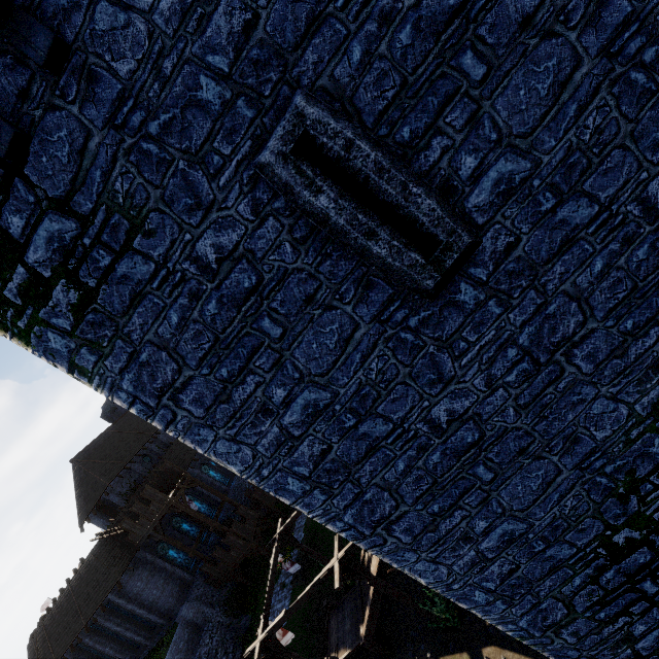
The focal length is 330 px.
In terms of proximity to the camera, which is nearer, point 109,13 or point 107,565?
point 109,13

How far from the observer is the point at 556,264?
3867 millimetres

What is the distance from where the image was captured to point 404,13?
127 inches

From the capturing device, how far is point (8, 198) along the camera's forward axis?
368 centimetres

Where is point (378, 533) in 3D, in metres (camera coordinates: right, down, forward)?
(0.73, 3.07, 4.95)

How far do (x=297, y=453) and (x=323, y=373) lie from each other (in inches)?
49.7

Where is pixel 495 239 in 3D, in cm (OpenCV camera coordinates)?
(191, -104, 379)

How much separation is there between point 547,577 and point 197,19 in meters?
8.61

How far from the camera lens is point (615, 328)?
4.08 m

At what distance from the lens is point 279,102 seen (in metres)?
3.43

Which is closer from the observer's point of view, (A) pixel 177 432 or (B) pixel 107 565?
(A) pixel 177 432

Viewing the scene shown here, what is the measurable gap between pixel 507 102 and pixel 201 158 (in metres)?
3.27

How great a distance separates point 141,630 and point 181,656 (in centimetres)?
653

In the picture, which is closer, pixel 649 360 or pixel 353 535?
pixel 649 360

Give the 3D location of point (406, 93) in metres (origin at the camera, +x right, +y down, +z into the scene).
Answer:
(0.79, -2.44, 3.40)

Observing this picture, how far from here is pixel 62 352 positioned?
4.20 m

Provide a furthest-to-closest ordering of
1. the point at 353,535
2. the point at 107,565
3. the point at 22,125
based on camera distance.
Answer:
1. the point at 107,565
2. the point at 353,535
3. the point at 22,125

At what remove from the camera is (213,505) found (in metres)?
38.0

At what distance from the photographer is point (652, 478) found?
4672 millimetres

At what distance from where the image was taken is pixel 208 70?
335 cm

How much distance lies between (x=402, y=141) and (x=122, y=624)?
41664mm

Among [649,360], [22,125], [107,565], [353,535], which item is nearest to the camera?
[22,125]

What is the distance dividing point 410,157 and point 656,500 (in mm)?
5946
